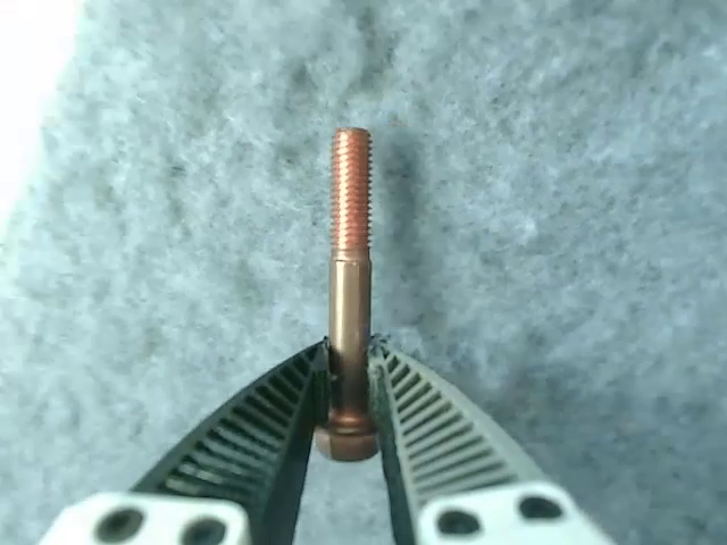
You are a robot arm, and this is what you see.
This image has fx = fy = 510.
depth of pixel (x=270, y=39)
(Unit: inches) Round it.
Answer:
5in
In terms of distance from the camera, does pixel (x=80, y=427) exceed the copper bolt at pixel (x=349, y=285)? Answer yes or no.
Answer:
Yes
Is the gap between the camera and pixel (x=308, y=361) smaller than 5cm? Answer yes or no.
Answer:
No
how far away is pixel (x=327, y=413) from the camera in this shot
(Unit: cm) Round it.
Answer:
12cm
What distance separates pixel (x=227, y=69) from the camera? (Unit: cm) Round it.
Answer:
13cm
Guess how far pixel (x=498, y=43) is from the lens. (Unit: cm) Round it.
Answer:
12cm
